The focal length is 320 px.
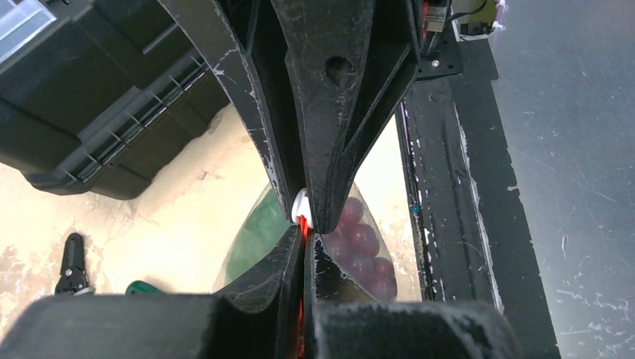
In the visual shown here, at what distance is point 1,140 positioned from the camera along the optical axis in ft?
0.845

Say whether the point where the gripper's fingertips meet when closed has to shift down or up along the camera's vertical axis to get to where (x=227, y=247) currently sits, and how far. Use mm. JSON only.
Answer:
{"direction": "down", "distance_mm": 55}

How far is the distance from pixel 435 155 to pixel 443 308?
38.2cm

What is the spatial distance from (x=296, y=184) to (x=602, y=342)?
1.224 feet

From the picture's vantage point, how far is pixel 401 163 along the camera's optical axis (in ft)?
1.303

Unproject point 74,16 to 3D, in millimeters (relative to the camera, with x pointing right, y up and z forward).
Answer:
(-194, 129, 250)

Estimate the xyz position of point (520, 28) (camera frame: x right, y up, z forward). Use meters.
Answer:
(0.267, 0.204, 0.428)

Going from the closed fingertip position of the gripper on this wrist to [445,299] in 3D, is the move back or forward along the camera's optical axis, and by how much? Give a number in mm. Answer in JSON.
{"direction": "forward", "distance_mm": 193}

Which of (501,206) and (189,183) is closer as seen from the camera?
(501,206)

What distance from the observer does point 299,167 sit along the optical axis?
0.117 m

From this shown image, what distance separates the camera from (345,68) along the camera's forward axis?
0.250 feet

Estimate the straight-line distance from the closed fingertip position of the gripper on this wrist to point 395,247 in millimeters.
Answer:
242

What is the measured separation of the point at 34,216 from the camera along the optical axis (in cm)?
43.2

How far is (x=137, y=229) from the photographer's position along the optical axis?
40.9 cm

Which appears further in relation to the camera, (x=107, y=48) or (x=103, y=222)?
(x=103, y=222)

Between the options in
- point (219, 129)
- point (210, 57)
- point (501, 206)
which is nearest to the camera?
point (210, 57)

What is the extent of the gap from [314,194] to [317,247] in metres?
0.019

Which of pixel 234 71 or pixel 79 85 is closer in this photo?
pixel 234 71

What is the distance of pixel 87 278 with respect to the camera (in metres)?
0.395

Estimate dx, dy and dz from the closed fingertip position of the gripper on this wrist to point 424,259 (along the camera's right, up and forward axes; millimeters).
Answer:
(122, -63, 210)

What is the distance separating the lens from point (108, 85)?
296mm

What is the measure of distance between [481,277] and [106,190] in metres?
0.433

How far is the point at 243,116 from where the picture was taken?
10.2 centimetres

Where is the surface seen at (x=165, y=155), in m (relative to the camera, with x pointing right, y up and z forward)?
(-0.201, 0.032, 0.415)

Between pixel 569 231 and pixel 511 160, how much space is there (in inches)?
3.75

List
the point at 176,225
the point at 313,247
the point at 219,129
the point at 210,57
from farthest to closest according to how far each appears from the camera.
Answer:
the point at 219,129 → the point at 176,225 → the point at 313,247 → the point at 210,57

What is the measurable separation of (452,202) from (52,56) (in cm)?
40.3
